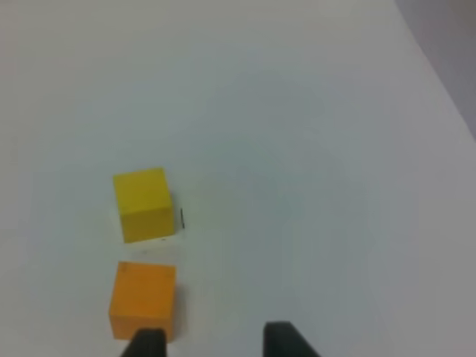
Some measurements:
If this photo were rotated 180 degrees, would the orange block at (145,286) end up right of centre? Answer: yes
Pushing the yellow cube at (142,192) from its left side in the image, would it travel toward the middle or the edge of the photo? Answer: the middle
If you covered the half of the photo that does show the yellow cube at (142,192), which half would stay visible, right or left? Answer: right
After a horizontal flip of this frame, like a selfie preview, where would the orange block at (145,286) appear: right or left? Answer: right
